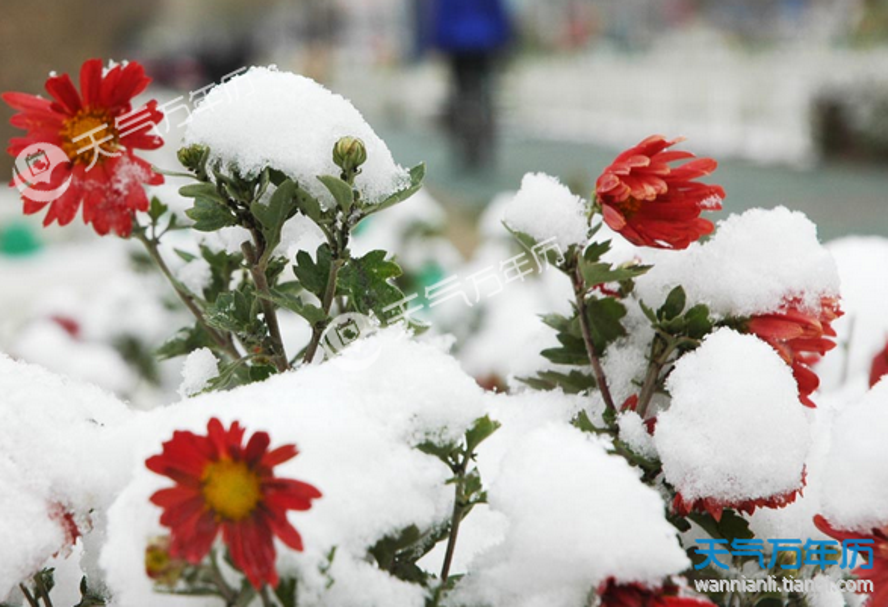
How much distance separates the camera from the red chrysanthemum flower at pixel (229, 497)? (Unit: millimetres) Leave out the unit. 368
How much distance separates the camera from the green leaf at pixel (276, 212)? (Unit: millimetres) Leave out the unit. 445
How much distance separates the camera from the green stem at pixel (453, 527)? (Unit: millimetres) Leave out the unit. 417
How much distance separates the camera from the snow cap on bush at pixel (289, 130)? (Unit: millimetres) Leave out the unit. 458
